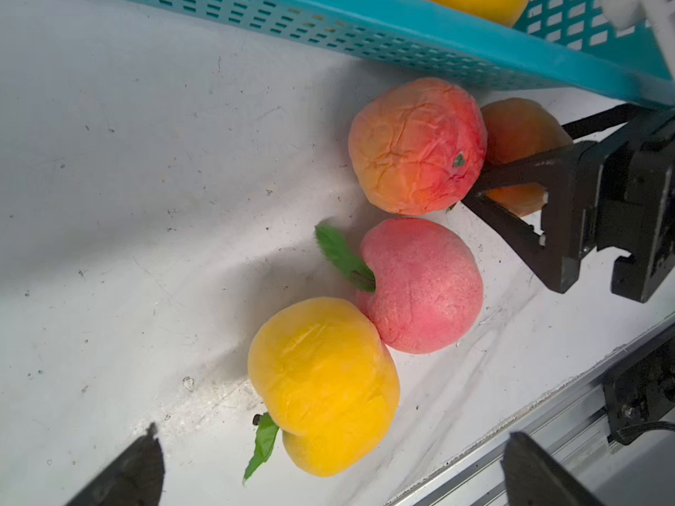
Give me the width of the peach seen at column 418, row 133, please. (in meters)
0.066m.
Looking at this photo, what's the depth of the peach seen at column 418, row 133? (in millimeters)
170mm.
